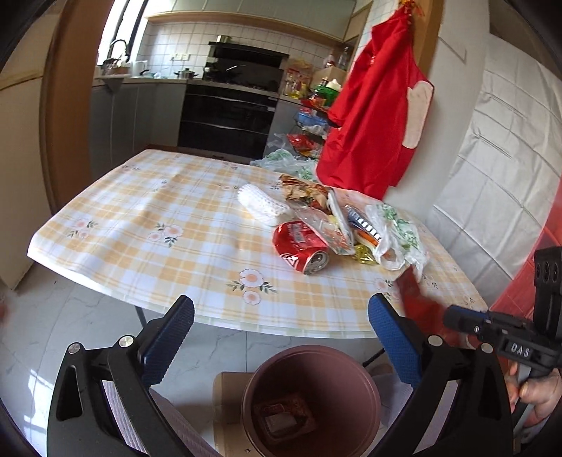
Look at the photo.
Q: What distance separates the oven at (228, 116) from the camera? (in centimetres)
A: Somewhere near 180.6 cm.
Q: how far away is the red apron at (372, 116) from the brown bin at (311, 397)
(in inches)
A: Estimated: 34.5 in.
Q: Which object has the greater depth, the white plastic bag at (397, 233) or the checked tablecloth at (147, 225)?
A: My answer is the white plastic bag.
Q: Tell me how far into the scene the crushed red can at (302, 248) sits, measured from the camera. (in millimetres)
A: I'd estimate 379 mm.
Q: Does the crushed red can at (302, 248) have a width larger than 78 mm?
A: yes
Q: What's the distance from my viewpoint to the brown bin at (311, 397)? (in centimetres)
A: That's 41.1 cm.
